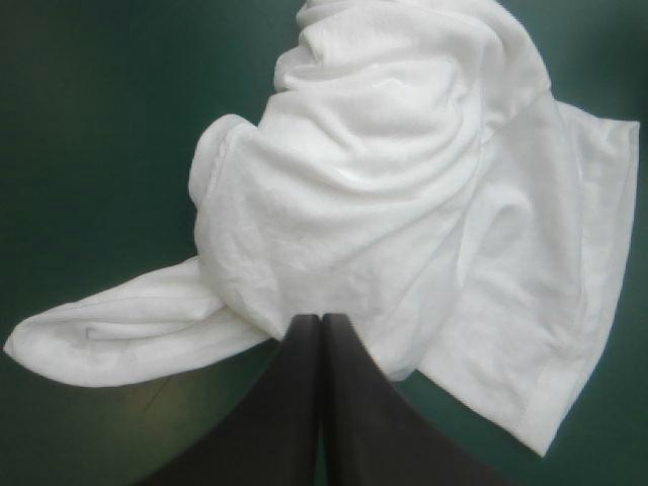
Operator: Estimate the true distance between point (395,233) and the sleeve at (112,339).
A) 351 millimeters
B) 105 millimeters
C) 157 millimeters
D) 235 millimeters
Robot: C)
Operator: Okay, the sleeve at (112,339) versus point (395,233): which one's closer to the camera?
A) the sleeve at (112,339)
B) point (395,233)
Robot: B)
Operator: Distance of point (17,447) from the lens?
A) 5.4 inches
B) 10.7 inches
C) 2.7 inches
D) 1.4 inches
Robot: B)
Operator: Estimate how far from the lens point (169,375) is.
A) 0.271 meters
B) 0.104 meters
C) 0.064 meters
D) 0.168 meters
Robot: A)
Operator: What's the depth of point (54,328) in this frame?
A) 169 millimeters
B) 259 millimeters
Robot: B)
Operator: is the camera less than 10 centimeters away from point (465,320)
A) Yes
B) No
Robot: B)
